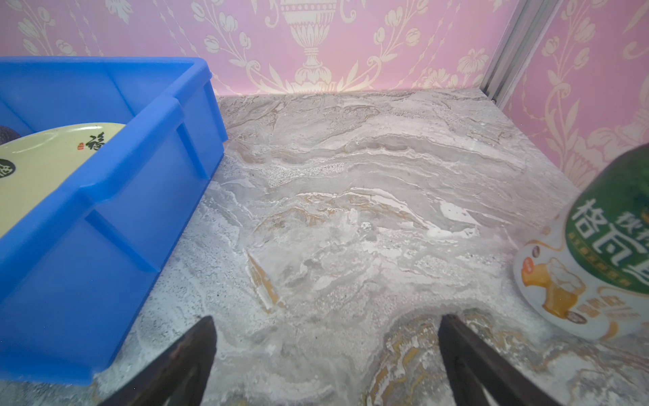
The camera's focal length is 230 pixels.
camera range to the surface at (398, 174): 25.8 cm
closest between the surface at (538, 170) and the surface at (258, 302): the surface at (258, 302)
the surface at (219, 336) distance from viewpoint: 15.8 cm
